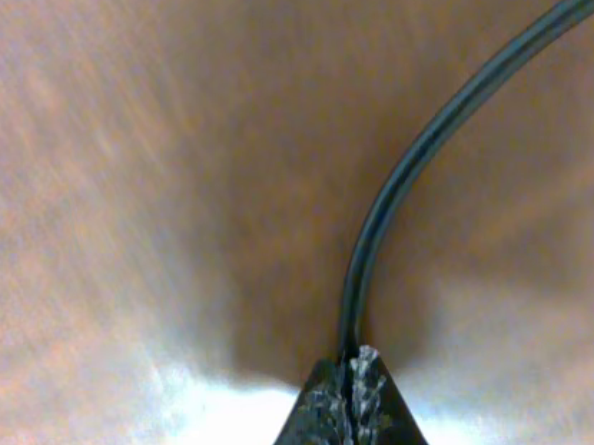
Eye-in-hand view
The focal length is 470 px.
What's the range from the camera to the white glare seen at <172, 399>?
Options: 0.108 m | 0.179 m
0.108 m
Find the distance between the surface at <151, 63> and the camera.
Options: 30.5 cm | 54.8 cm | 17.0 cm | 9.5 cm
9.5 cm
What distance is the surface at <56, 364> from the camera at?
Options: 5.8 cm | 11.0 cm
11.0 cm
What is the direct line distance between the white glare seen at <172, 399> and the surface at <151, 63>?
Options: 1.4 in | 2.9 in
2.9 in
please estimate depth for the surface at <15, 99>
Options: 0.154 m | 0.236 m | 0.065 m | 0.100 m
0.100 m
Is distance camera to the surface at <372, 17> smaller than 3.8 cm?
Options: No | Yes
No
